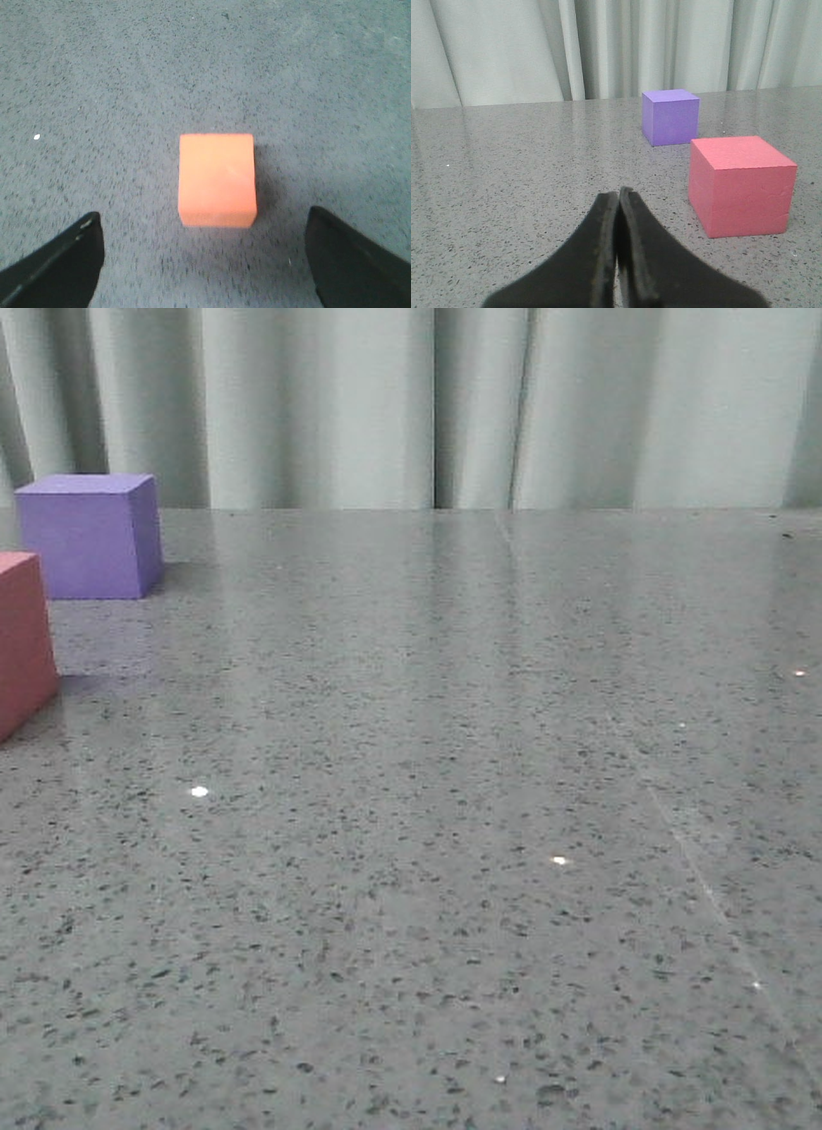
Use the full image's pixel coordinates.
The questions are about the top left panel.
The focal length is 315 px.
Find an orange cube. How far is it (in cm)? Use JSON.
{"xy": [217, 179], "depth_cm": 24.0}
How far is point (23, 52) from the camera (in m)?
0.376
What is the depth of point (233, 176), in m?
0.241
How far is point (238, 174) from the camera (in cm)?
24.1
